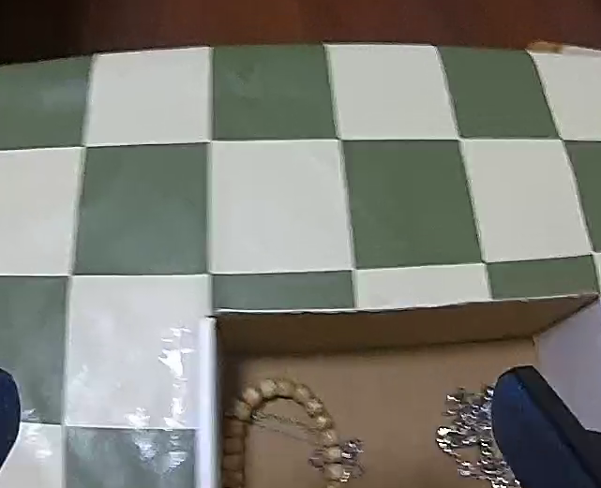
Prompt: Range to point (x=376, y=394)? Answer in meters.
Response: 0.281 m

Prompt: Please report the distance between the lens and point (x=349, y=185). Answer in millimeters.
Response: 322 mm

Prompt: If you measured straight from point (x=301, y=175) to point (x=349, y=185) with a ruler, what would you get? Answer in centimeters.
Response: 2.8 cm

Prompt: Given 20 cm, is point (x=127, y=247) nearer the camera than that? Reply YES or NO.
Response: NO

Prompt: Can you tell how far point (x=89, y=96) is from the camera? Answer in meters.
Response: 0.330 m

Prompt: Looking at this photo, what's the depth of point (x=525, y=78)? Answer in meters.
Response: 0.365 m

